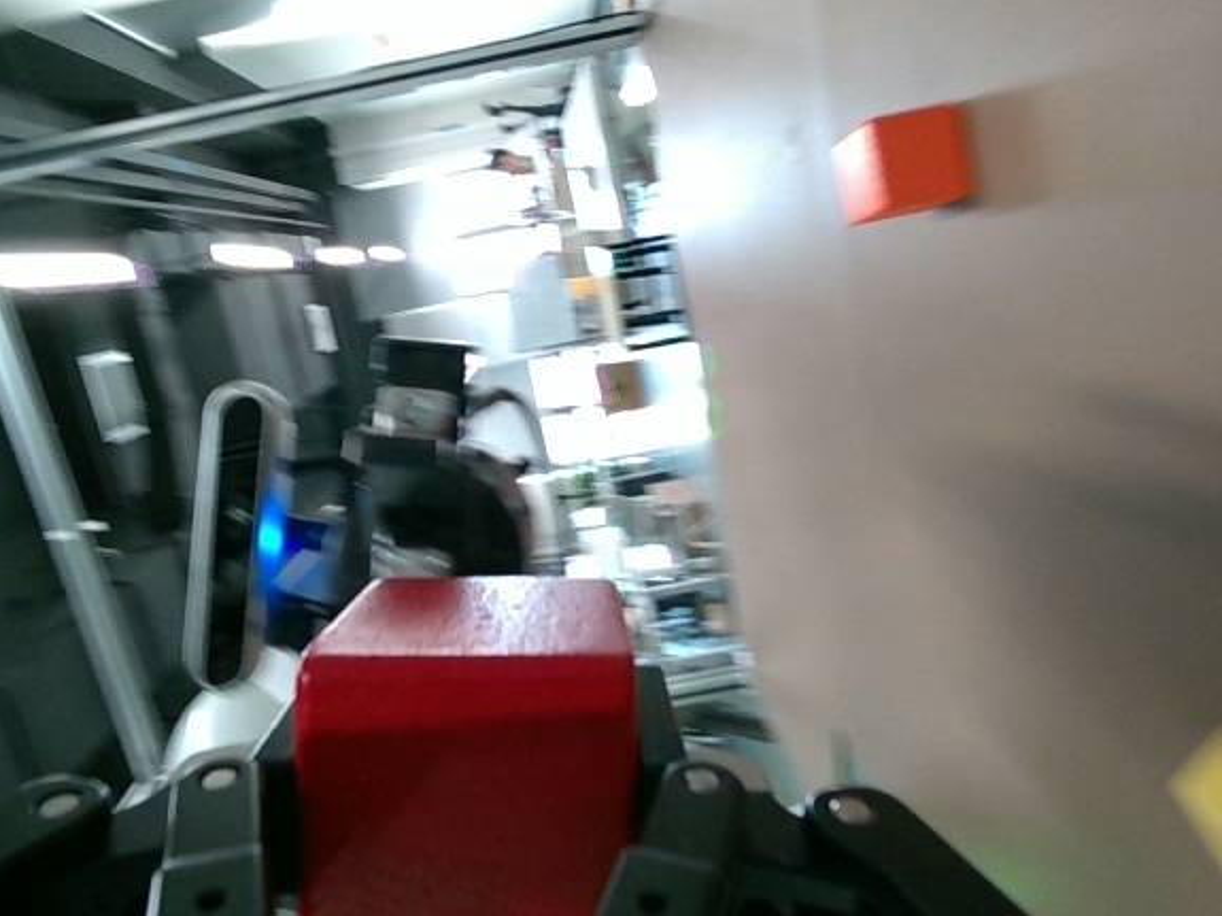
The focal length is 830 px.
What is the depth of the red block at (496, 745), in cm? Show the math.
Real span ≈ 4.9 cm
Edges: (296, 745), (634, 745)
Span in pixels = 634 - 296 = 338 px
Depth = focal length * real span / span in pixels = 830 * 4.9 / 338 = 12.0 cm
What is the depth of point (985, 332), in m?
0.438
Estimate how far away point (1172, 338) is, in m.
0.305
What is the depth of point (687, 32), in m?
0.997
